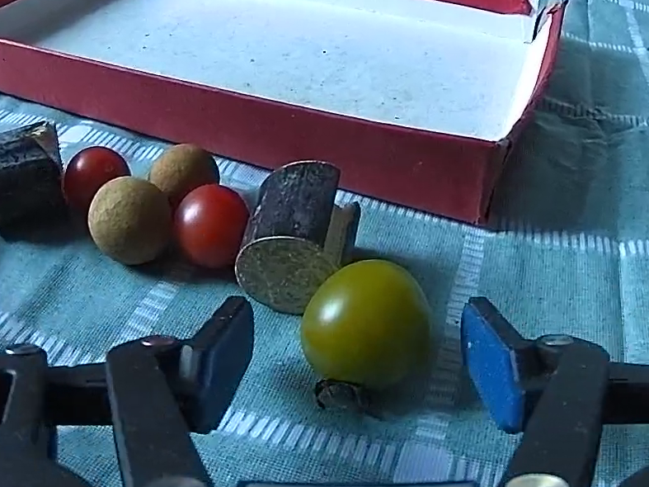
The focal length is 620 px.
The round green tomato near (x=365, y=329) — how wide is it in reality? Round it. Maybe 3 cm.
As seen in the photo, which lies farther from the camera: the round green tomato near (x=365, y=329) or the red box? Looks like the red box.
